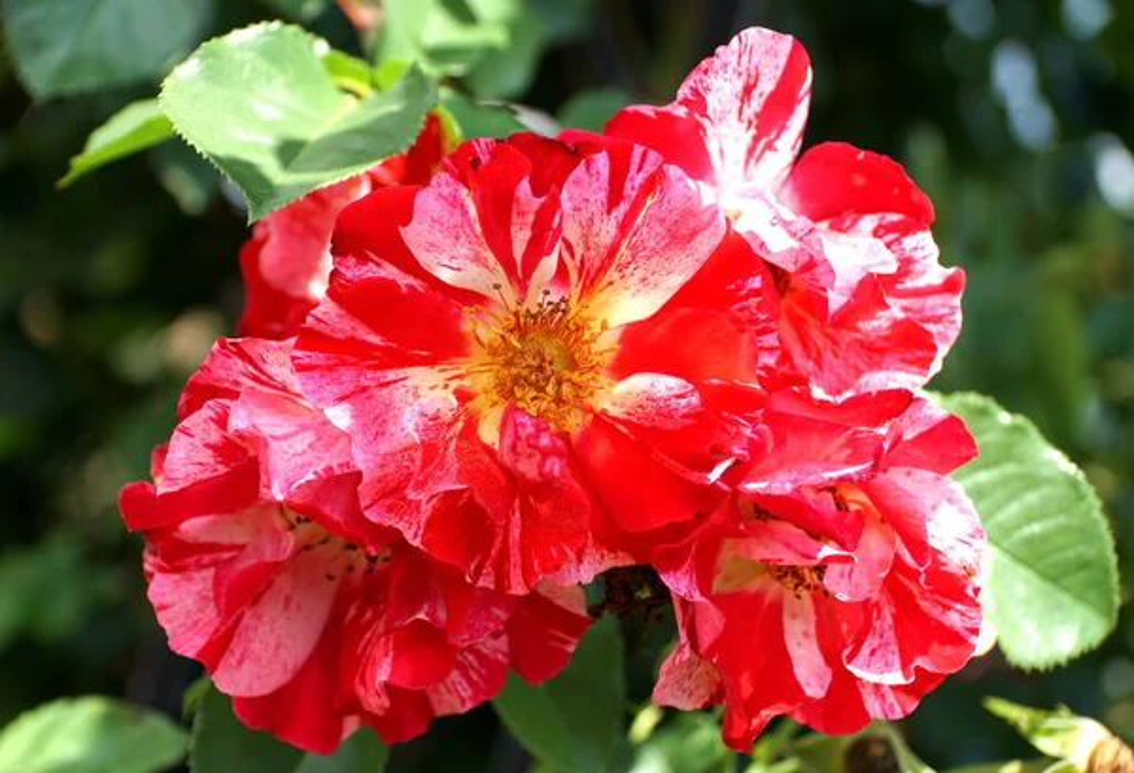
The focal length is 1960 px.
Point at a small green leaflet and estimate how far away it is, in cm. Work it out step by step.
Position in the image: (1038, 539)
Edges: (991, 399), (1074, 656)
Size in the image = √((1074 - 991)² + (656 - 399)²) = 270 px
Actual size ≈ 5.3 cm
Depth = focal length × actual size / size in the image = 1960 × 5.3 / 270 = 38.5 cm
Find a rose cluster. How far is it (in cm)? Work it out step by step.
Position in the image: (583, 429)
Edges: (129, 520), (953, 339)
Size in the image = √((953 - 129)² + (520 - 339)²) = 844 px
Actual size ≈ 14.4 cm
Depth = focal length × actual size / size in the image = 1960 × 14.4 / 844 = 33.4 cm
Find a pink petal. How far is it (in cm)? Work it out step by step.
Position in the image: (734, 112)
Edges: (658, 150), (809, 74)
Size in the image = √((809 - 658)² + (150 - 74)²) = 169 px
Actual size ≈ 3.0 cm
Depth = focal length × actual size / size in the image = 1960 × 3.0 / 169 = 34.8 cm
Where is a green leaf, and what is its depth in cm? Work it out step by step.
Position in the image: (286, 114)
Edges: (161, 95), (416, 133)
Size in the image = √((416 - 161)² + (133 - 95)²) = 258 px
Actual size ≈ 4.8 cm
Depth = focal length × actual size / size in the image = 1960 × 4.8 / 258 = 36.5 cm
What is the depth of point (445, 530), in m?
0.321
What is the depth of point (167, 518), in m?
0.341
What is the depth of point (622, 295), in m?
0.336
